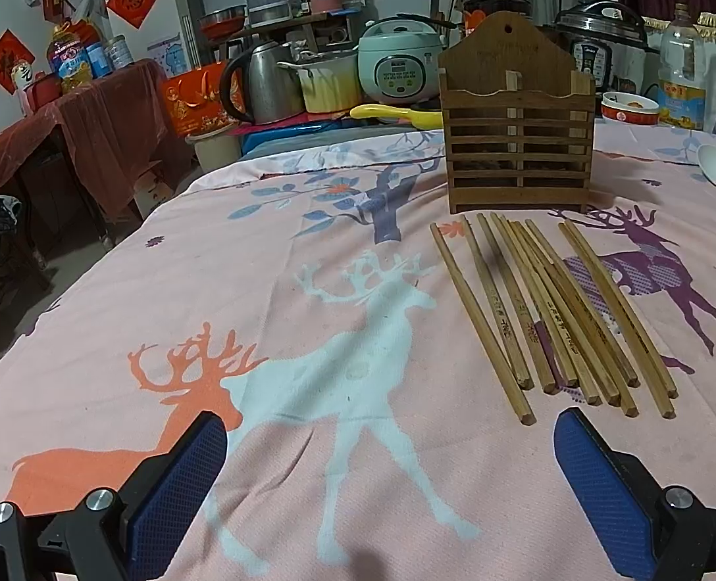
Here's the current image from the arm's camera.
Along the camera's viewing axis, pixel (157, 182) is 74.8 in out.
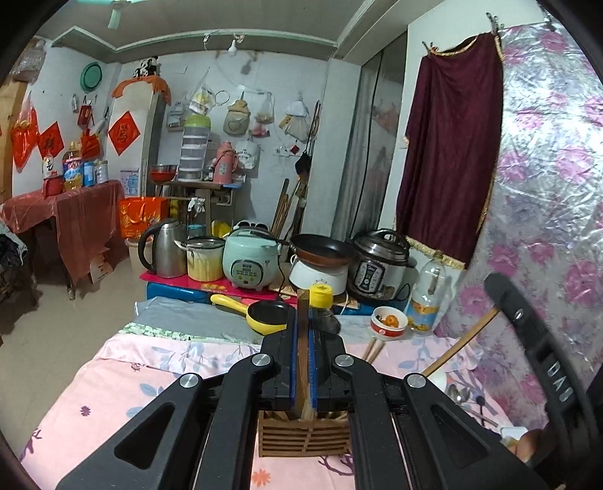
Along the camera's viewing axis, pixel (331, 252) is 36.6 in out.
